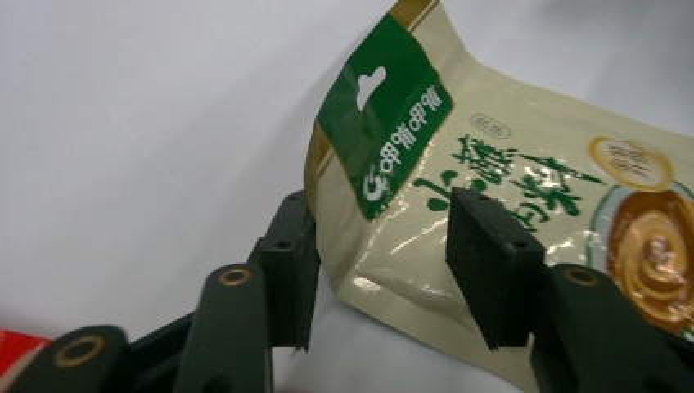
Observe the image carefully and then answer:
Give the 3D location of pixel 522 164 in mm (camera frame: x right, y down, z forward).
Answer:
(68, -12, 138)

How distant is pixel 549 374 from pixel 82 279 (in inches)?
5.77

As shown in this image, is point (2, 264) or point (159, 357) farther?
point (2, 264)

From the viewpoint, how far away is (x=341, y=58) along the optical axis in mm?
171

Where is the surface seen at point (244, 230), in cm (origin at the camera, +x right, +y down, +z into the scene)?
(-3.9, 1.3, 13.4)

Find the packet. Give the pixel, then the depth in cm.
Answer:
(491, 164), 13.9 cm

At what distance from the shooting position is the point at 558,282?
0.07 meters

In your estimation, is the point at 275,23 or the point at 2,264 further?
the point at 275,23

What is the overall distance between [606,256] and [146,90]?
19.6cm

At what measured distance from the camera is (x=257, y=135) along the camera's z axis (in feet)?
0.50

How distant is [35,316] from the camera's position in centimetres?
12.2

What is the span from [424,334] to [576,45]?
0.522 feet

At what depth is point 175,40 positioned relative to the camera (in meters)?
0.18

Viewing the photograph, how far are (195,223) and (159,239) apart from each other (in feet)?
0.05

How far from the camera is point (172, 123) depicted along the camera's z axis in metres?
0.16

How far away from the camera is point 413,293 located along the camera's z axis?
0.12 m

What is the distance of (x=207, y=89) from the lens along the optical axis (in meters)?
0.16

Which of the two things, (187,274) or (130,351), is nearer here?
(130,351)
